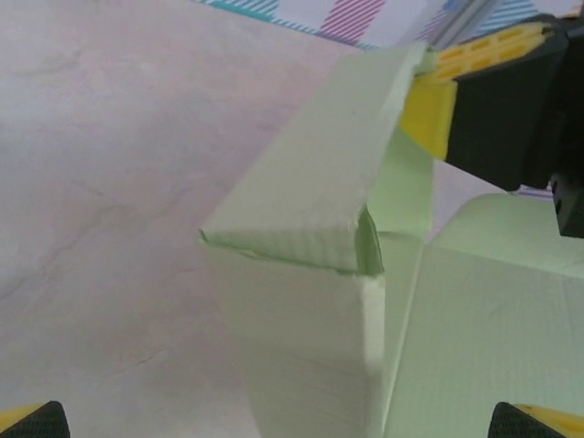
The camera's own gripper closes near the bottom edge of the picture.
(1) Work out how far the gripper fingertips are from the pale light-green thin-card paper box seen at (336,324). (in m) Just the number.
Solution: 0.026
